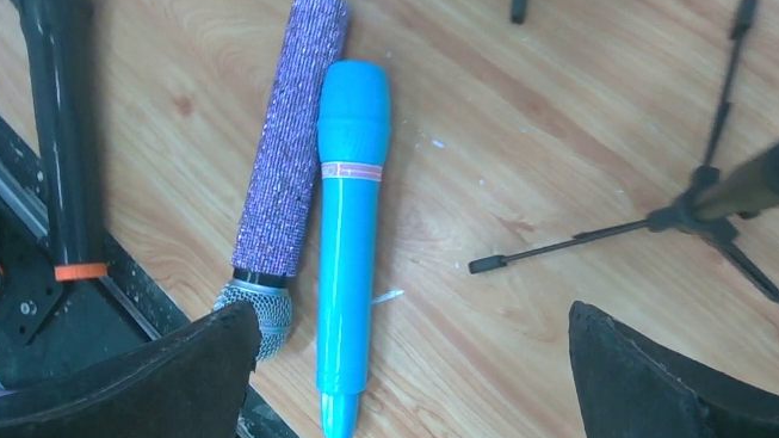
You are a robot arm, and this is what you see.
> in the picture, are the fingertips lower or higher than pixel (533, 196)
lower
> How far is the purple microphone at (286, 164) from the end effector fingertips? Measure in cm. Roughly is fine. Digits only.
20
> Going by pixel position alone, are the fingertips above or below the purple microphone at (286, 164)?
below
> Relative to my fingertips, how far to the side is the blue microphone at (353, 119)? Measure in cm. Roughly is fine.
left by 4
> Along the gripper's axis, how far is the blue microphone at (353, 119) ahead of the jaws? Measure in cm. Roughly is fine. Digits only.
17
